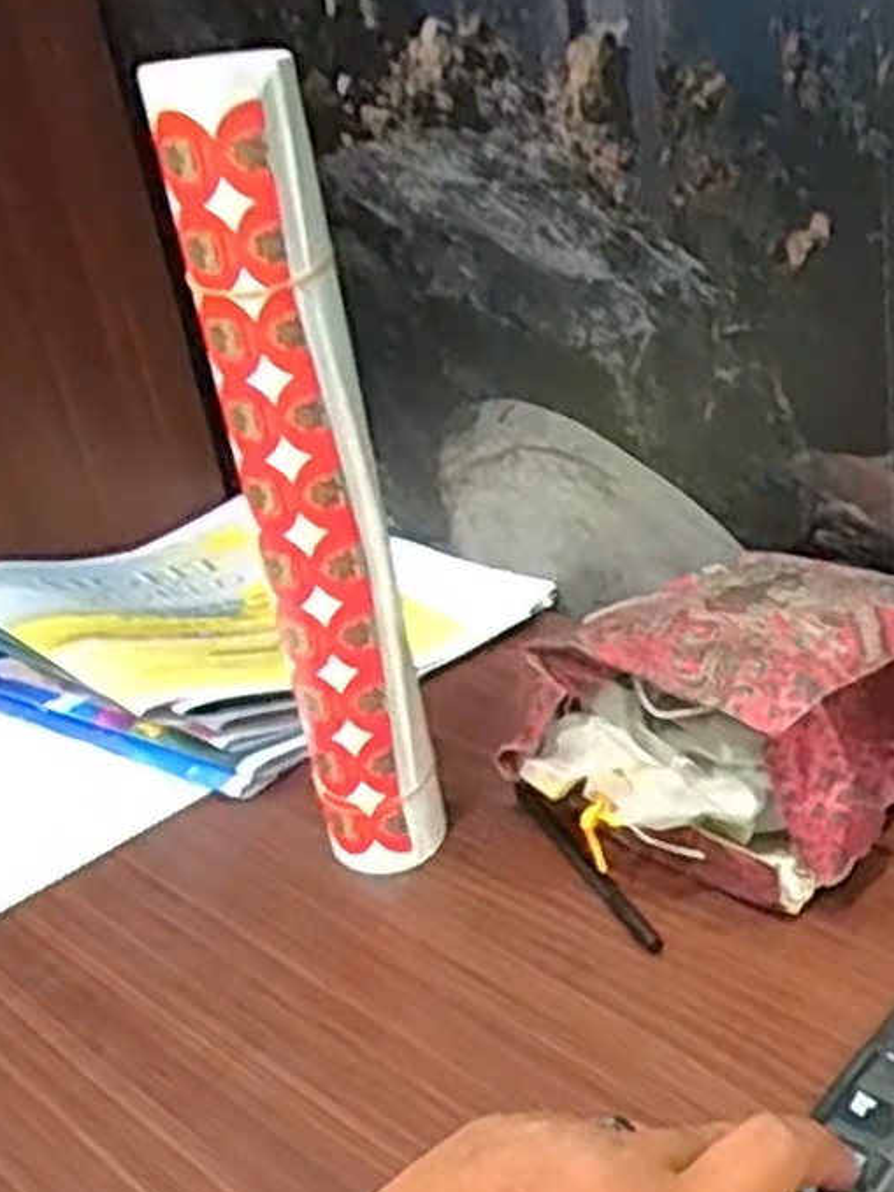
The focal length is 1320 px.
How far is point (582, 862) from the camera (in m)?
0.56
